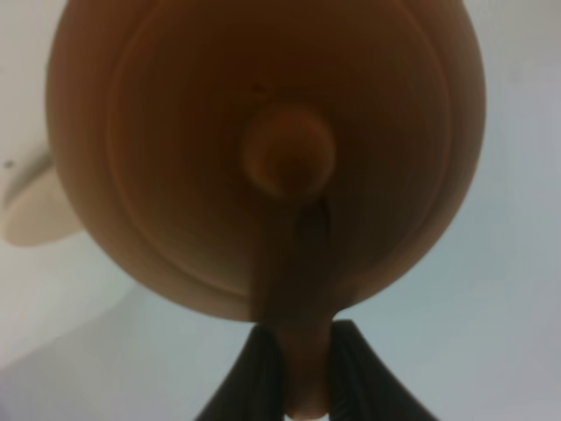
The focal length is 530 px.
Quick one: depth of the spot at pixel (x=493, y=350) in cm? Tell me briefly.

About 48.7cm.

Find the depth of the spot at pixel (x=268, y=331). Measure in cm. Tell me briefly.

11.0cm.

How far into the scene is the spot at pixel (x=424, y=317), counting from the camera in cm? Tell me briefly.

Roughly 47.5cm.

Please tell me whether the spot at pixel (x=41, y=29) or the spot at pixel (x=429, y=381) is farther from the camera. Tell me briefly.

Looks like the spot at pixel (x=429, y=381).

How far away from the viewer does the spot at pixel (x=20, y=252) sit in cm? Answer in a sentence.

It's roughly 36.7cm from the lens.

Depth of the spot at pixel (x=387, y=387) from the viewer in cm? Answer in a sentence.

That's 8.8cm.

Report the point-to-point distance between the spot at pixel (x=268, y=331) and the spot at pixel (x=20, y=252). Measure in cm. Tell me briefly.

Somewhere around 31.1cm.

